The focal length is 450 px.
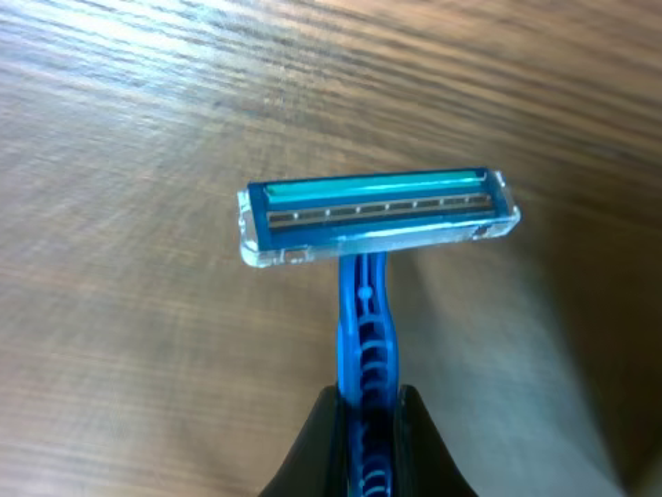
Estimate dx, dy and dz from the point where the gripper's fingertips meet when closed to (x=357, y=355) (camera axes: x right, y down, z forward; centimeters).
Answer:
(-0.4, -1.4, -1.2)

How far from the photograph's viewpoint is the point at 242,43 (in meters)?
0.094

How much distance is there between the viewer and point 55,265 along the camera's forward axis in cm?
11.6

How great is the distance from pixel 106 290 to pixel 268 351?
0.043 m

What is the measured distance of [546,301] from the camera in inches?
4.51

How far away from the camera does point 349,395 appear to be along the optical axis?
0.271 feet

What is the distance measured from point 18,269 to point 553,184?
132mm

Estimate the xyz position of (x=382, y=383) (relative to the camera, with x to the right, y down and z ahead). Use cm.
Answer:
(1.0, 2.5, 8.4)

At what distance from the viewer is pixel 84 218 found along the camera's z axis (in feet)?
0.363

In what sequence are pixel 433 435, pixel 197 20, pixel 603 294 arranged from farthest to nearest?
pixel 603 294 → pixel 197 20 → pixel 433 435

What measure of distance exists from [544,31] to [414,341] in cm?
8.1

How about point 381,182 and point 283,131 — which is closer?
point 381,182

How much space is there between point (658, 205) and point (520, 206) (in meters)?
0.035

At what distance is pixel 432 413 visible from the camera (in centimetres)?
13.0

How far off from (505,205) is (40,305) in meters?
0.115

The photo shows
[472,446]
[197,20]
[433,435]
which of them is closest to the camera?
[433,435]

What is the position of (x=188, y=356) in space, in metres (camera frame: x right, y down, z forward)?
(-0.038, 0.029, 0.125)

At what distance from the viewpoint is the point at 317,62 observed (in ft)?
0.311

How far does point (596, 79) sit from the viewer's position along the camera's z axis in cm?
9.3

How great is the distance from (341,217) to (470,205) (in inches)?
0.97

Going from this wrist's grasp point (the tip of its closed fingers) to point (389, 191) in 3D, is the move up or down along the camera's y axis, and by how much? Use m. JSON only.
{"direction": "up", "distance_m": 0.044}

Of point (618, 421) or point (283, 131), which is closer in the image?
point (283, 131)

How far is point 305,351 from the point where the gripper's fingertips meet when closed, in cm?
3.3

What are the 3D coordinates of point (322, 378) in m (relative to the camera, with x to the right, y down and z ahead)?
(-0.002, 0.037, 0.127)

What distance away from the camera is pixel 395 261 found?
4.41 inches

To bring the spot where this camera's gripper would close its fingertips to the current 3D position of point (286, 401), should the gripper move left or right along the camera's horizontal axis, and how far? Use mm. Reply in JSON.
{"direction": "left", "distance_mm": 21}

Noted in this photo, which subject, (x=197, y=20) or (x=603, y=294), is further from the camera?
(x=603, y=294)
